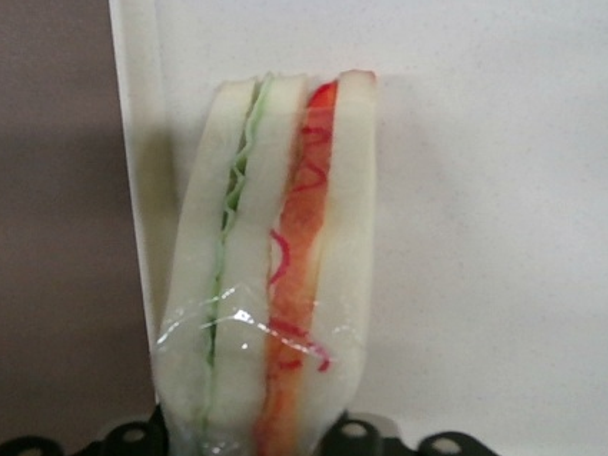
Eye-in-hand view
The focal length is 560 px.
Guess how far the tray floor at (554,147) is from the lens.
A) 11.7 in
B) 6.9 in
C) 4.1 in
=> B
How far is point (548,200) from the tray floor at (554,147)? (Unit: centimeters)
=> 1.8 cm
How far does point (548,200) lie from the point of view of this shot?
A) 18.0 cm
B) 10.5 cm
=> A
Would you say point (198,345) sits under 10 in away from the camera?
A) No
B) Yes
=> B
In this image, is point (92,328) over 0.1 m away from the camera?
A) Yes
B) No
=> A
